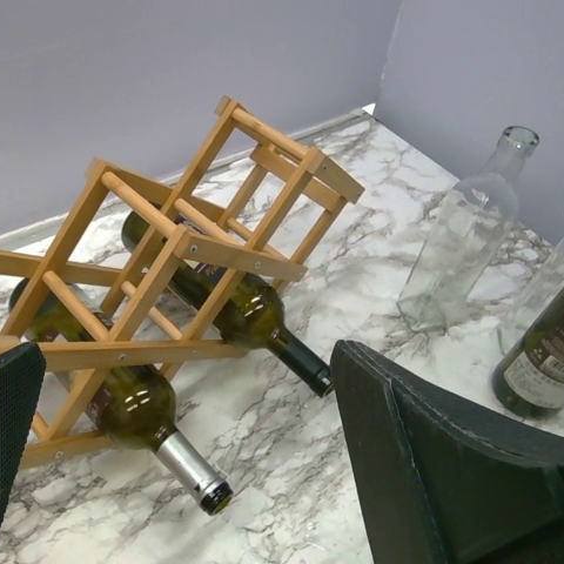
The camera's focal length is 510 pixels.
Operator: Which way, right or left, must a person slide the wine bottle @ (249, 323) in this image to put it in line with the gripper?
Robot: Left.
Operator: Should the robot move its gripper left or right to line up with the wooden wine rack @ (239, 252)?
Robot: Right.
